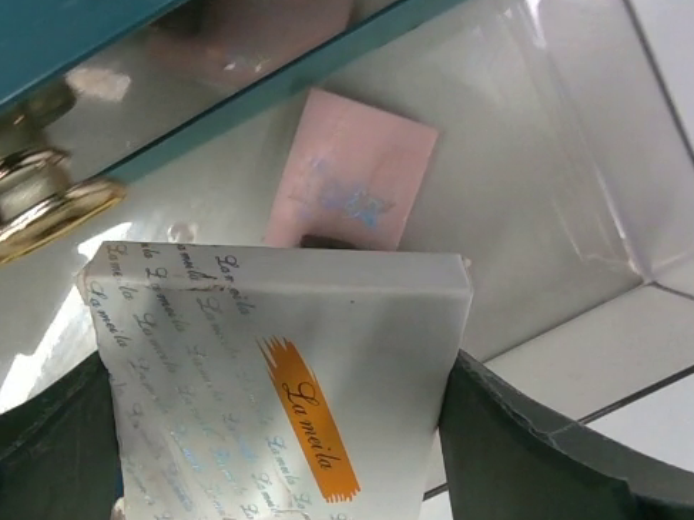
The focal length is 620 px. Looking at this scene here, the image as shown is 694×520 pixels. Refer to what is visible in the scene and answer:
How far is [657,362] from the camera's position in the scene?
215 millimetres

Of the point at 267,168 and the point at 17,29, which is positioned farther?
the point at 267,168

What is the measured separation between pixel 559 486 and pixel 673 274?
8.53 inches

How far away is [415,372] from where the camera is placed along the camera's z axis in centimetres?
12.6

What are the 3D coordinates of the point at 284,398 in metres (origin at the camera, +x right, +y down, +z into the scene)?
(-0.013, 0.029, 0.128)

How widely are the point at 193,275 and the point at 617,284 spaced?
20.7 cm

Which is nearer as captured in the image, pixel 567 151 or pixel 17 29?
pixel 17 29

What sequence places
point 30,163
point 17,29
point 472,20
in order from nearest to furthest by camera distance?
point 17,29, point 30,163, point 472,20

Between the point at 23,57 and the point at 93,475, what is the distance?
0.235 feet

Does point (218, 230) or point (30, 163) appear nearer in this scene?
point (30, 163)

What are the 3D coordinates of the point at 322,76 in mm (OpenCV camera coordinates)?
(-10, -73, 250)

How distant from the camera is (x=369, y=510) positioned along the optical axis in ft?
0.472

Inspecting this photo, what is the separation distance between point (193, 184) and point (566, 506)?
0.206m

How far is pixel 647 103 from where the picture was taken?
26.0 centimetres

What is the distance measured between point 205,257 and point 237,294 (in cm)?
1.3

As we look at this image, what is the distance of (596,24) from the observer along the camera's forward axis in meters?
0.255

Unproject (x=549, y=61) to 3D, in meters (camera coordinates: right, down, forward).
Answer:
(0.079, -0.078, 0.256)

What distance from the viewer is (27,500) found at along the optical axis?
0.261ft

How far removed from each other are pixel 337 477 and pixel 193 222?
146mm

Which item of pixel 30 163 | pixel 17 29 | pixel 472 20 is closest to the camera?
pixel 17 29

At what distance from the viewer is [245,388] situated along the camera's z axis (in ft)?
0.413

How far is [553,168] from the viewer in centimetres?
26.1

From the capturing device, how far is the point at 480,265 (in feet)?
0.864
